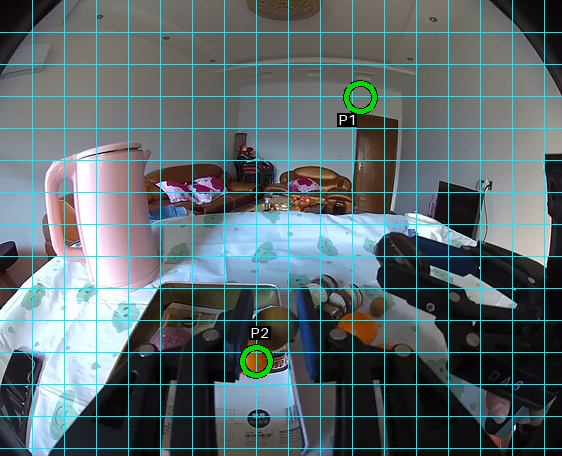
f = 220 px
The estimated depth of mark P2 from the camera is 17cm.
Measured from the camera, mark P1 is 344cm away.
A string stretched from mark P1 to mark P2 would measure 480cm.
